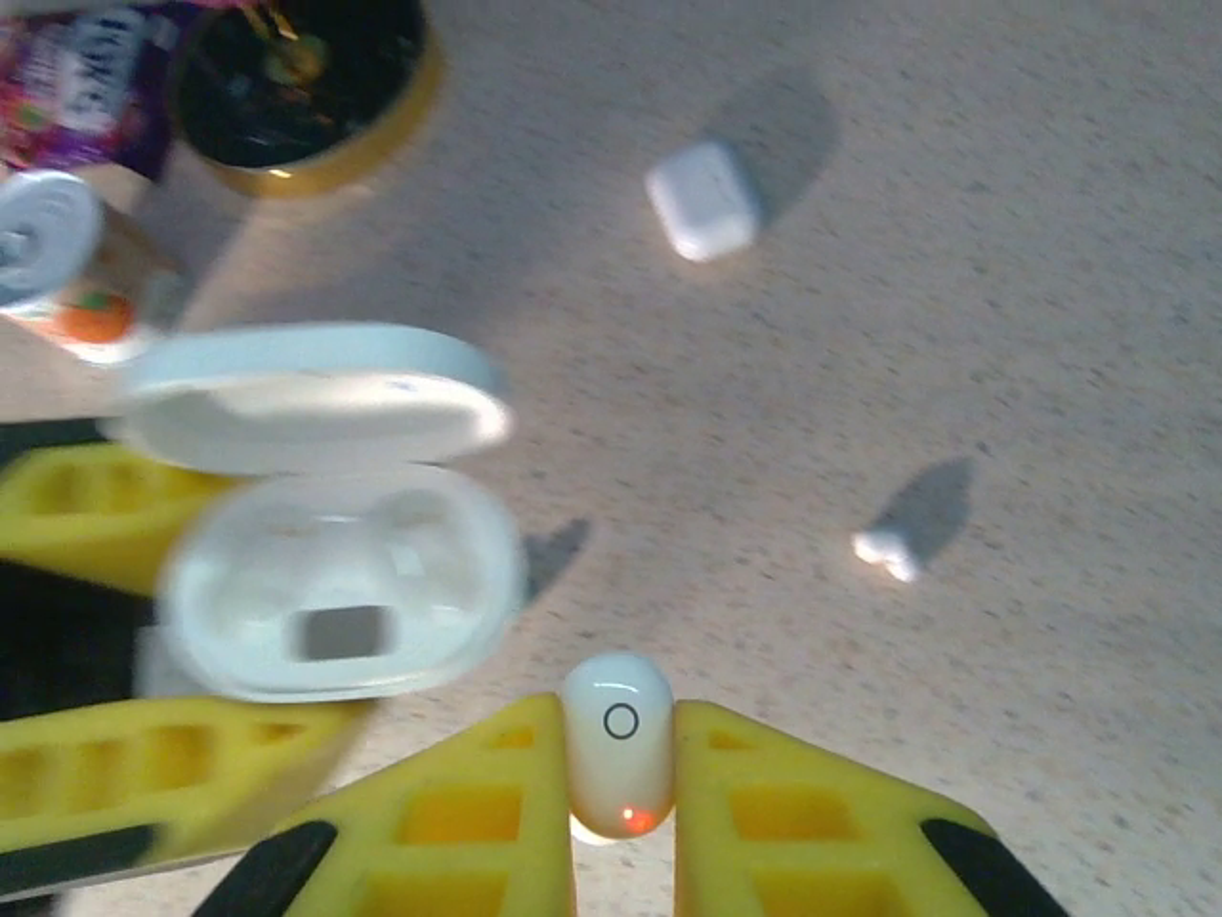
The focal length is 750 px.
In image terms, the vertical direction the small shut case located at (703, 197) must move to reach the earbud is down.
Relative to the small shut case located at (703, 197), the earbud in camera depth is closer.
